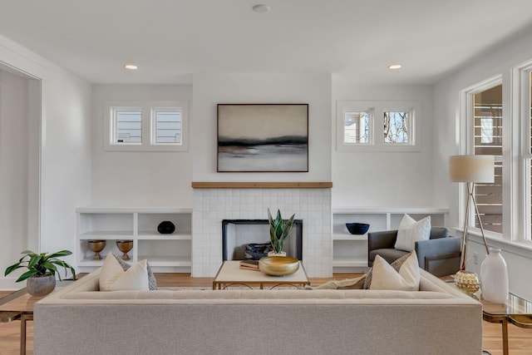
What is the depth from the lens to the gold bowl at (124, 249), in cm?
452.3
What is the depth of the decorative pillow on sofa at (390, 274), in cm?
183.0
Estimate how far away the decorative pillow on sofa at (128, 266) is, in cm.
206.1
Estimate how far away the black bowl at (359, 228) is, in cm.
446.9
